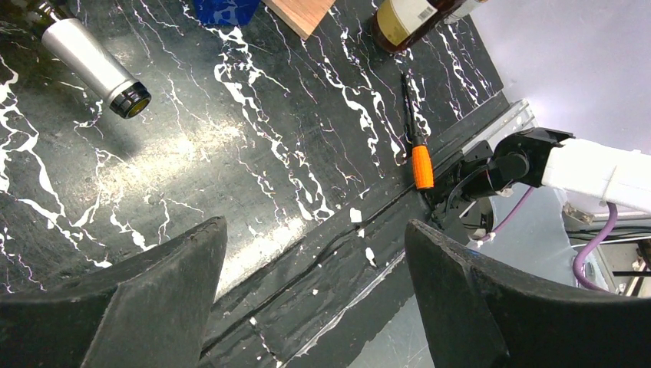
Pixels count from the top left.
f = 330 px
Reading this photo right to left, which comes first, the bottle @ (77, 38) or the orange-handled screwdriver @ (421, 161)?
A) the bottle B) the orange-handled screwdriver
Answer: B) the orange-handled screwdriver
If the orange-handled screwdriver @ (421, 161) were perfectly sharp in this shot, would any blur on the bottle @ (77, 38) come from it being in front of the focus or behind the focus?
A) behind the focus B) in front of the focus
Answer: B) in front of the focus
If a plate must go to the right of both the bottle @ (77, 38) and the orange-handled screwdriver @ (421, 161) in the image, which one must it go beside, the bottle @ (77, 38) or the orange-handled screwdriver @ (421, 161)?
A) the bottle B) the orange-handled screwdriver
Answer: B) the orange-handled screwdriver
